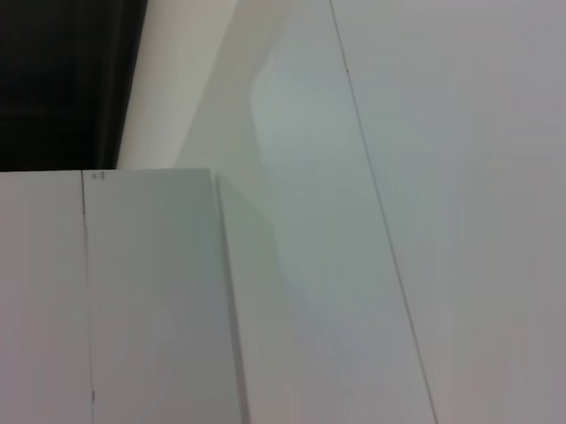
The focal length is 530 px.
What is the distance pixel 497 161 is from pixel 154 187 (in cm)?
108.6

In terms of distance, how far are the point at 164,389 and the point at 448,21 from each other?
3.395ft

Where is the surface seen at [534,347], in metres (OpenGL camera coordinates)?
(0.220, -0.120, -0.484)

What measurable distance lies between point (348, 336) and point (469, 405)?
0.742 ft

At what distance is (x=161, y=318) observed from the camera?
131.3 cm

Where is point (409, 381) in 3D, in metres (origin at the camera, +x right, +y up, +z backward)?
(0.143, -0.201, -0.645)

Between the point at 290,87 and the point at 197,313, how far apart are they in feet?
2.167

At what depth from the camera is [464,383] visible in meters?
0.564

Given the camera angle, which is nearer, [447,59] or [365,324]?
[447,59]

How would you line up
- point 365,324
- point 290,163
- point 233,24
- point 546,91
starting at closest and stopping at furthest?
point 546,91, point 365,324, point 290,163, point 233,24

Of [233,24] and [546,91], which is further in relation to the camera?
[233,24]

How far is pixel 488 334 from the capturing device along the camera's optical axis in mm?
531

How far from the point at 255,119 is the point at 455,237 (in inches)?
23.35

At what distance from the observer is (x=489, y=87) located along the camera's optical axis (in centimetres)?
51.6

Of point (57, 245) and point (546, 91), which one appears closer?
point (546, 91)

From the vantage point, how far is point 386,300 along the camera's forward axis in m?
0.677

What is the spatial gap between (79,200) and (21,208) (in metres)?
0.138

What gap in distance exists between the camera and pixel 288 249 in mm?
939

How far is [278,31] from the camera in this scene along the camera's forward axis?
945 mm

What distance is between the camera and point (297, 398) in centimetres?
91.9

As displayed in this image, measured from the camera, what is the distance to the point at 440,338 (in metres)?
0.592

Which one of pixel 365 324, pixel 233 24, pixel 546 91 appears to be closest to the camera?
pixel 546 91

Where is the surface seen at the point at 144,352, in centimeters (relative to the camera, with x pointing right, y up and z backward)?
(-34.4, -33.0, -128.4)
